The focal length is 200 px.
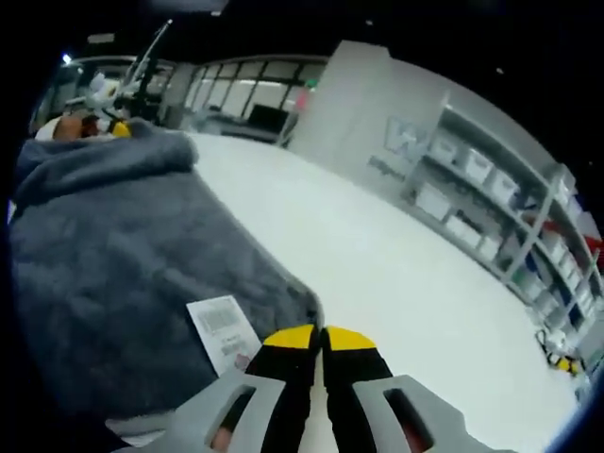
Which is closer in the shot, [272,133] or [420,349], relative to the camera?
[420,349]

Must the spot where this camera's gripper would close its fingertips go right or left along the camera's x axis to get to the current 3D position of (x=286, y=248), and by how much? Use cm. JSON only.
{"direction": "left", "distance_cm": 4.0}

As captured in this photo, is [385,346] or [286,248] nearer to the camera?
[385,346]

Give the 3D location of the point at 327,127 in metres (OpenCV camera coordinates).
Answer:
(0.178, -1.429, 2.410)

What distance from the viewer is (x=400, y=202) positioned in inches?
73.71

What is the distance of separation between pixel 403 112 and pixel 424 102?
1.117 feet

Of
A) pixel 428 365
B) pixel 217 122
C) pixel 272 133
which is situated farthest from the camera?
pixel 272 133

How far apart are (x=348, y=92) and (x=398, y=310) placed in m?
2.814

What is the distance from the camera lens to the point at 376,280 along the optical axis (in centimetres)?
21.3

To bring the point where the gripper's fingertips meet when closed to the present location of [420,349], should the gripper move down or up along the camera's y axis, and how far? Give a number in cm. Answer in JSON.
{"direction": "down", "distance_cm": 4.8}

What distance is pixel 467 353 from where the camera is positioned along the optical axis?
0.477ft

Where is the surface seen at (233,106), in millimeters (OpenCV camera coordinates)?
(-1902, -3014, 3710)

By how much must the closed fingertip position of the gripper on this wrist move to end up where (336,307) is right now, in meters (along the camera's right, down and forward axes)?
(0.006, 0.003, 0.026)

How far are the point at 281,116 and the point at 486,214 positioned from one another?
3377 mm

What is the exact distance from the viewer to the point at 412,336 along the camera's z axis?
0.152 metres

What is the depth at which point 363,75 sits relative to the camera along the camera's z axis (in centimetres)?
200.0

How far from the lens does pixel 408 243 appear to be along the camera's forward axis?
390 millimetres

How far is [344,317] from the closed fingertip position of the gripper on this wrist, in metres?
0.025

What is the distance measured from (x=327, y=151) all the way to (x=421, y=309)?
2618 mm

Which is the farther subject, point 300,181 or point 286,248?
point 300,181

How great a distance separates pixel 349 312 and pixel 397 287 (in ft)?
0.315

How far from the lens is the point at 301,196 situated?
1.191 ft

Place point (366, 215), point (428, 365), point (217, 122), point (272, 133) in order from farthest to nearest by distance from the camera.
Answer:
point (272, 133) > point (217, 122) > point (366, 215) > point (428, 365)

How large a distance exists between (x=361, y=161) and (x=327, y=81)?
4.211 feet

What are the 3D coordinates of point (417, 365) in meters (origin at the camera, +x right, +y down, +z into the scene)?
(0.084, 0.107, 0.121)

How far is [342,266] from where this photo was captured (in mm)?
212

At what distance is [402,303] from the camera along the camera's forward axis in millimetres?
193
